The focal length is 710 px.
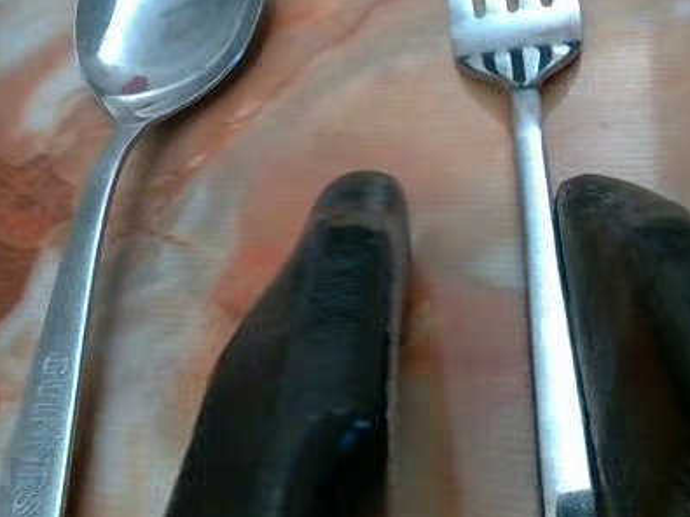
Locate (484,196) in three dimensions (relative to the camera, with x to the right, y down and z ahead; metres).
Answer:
(0.023, -0.010, 0.115)

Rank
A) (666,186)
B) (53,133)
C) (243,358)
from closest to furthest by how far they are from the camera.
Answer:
(243,358)
(666,186)
(53,133)

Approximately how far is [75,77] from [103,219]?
44 millimetres

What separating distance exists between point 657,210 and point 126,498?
8.1cm

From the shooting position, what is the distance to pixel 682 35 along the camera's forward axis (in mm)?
117

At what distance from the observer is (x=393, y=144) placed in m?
0.12

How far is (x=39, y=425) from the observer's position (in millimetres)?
104

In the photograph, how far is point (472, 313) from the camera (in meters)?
0.11

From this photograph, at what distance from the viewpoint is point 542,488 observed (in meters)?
0.09

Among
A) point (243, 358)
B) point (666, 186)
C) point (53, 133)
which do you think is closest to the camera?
point (243, 358)

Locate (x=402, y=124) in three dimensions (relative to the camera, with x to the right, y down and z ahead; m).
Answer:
(0.010, -0.024, 0.124)

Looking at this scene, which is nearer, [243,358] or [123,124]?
[243,358]

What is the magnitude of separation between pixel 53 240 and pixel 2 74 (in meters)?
0.05

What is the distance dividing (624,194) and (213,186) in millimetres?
71

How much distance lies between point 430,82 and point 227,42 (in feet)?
0.14

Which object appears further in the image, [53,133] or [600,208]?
[53,133]

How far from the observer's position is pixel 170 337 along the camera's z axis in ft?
0.37

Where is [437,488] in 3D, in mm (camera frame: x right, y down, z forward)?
(12, 29, 90)

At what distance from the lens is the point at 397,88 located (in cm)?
12.8

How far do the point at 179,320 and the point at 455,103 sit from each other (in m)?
0.06

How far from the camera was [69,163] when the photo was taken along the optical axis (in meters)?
0.13

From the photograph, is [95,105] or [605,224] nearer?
[605,224]

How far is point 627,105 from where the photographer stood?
0.369 ft
